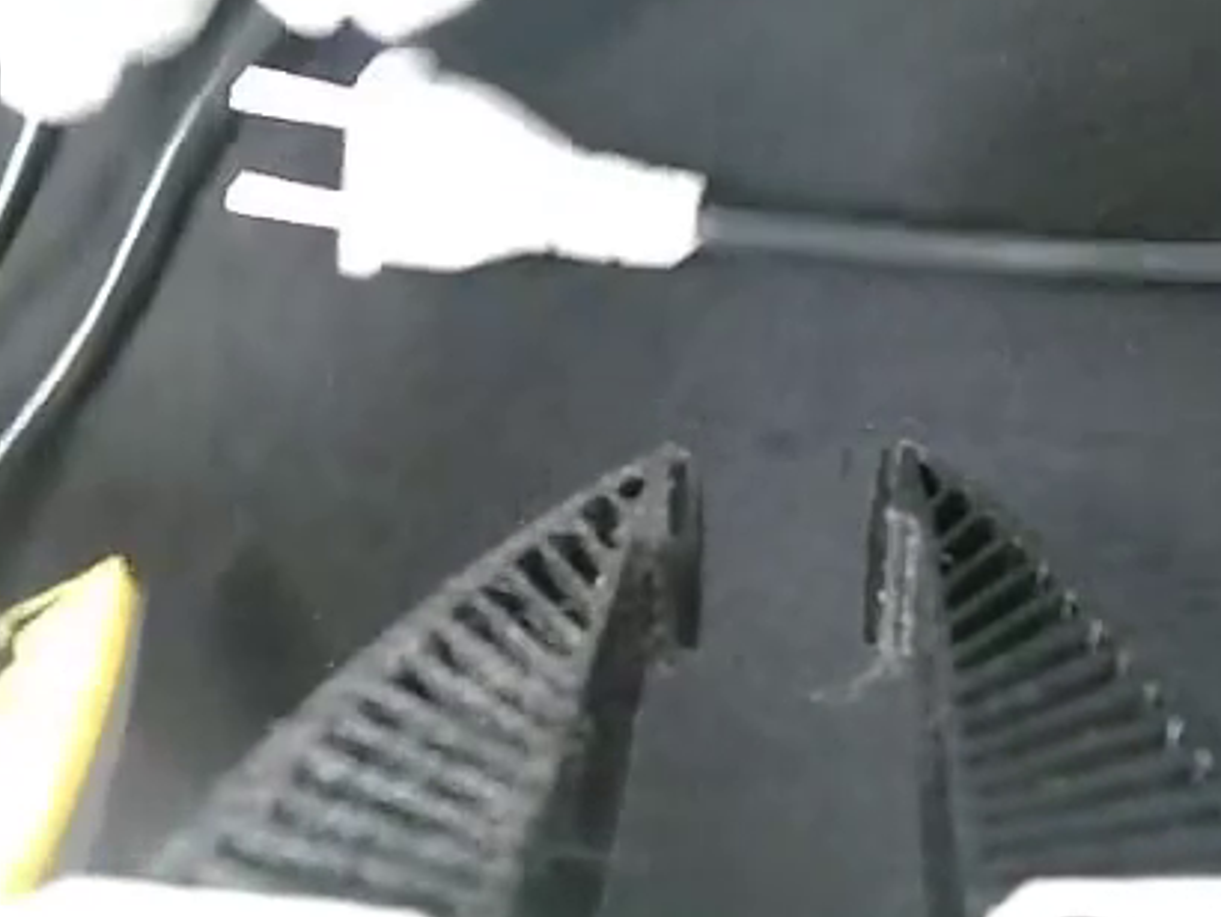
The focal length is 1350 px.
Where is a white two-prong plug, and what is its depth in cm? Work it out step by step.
Position in the image: (457, 177)
Edge pixels: (461, 79), (466, 267)
Apparent span = √((466 - 461)² + (267 - 79)²) = 188 px
Actual span ≈ 2.2 cm
Distance from the camera = focal length × actual span / apparent span = 1350 × 2.2 / 188 = 15.8 cm
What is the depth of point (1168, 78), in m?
0.145
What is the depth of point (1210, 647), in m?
0.167
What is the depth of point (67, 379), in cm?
18.3
